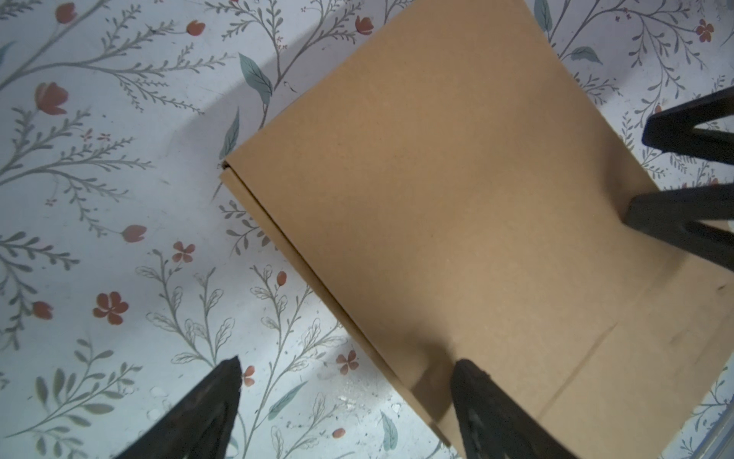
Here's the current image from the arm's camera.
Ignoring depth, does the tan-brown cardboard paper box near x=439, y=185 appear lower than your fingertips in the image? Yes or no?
no
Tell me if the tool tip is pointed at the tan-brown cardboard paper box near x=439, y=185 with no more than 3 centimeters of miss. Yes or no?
no
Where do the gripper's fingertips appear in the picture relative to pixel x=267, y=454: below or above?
above
